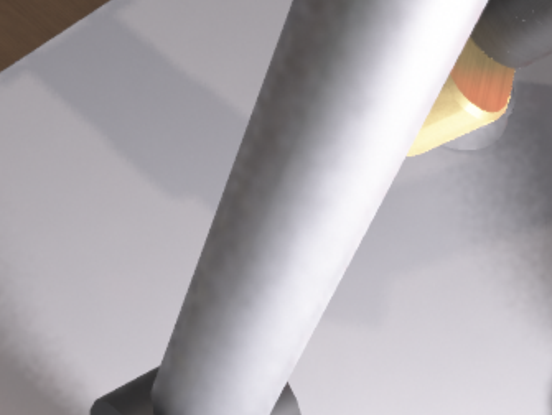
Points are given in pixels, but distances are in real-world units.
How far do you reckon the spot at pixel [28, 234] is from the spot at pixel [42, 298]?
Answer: Roughly 0.06 meters
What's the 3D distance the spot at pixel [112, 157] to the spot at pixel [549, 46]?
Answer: Roughly 0.61 meters
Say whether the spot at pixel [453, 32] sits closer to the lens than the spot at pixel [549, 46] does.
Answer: Yep
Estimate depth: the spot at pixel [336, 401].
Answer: Roughly 1.19 meters
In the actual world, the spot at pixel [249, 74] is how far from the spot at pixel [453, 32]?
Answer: Roughly 0.80 meters
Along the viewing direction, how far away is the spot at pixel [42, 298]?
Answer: Roughly 1.21 meters
